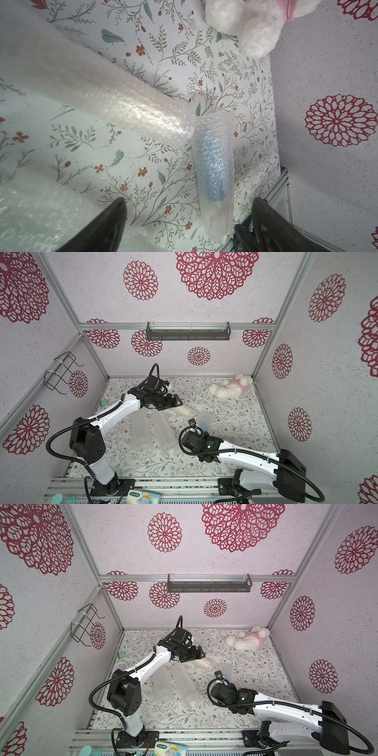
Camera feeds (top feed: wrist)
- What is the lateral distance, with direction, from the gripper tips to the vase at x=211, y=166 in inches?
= 1.7 to the right
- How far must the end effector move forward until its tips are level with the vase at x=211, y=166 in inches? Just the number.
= 6.7
